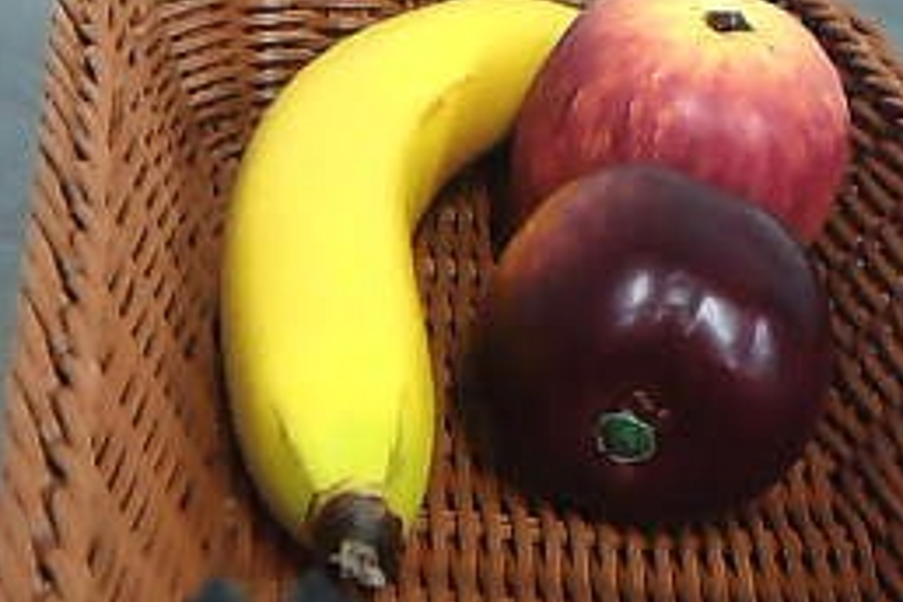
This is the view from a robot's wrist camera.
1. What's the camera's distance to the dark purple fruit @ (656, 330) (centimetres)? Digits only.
27.4
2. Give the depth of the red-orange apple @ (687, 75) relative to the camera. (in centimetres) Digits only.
31.9
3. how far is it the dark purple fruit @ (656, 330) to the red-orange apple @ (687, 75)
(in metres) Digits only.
0.069
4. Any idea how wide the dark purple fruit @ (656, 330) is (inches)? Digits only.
2.4
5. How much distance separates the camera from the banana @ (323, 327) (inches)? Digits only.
10.8
